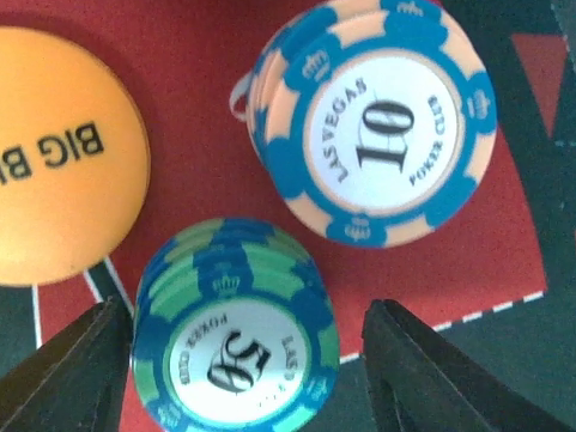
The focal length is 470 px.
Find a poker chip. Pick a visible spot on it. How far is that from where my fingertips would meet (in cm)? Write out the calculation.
Where the fingertips would meet: pixel (245, 326), depth ≈ 9.6 cm
Poker chip: pixel (235, 353), depth ≈ 8.7 cm
Forward = object depth - fingertip depth = 8.7 - 9.6 = -0.9 cm
Right of the fingertips ≈ -0.2 cm
Down from the fingertips ≈ 0.2 cm
Distance = √(forward² + right² + down²) = √((-0.9)² + (-0.2)² + 0.2²) = 0.9 cm
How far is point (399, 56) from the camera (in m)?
0.075
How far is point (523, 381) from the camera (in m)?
0.114
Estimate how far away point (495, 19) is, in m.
0.093
